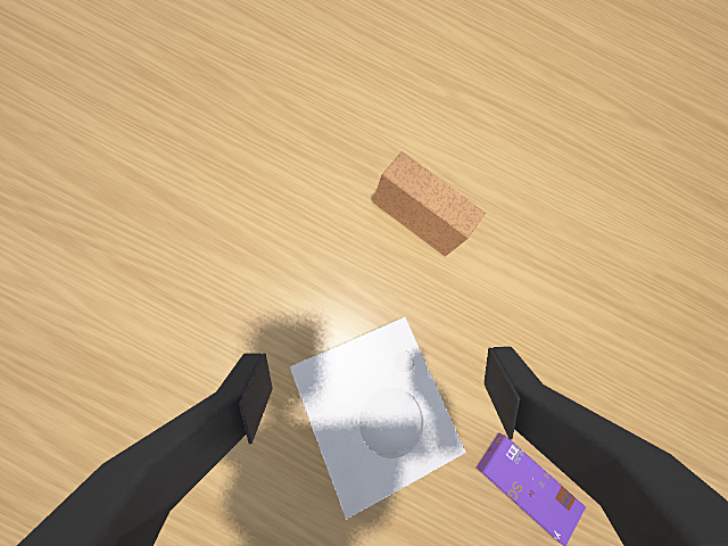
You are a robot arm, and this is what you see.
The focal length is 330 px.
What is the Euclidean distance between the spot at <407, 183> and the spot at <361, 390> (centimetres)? 12.9 cm
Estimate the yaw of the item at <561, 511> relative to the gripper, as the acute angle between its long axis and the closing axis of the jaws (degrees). 42 degrees
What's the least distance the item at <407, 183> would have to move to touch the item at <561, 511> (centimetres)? 12.0 cm
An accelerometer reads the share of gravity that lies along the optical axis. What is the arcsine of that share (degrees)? 74 degrees
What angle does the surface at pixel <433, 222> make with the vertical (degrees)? 0 degrees
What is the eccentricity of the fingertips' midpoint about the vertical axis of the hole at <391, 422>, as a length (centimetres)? 4.1 cm
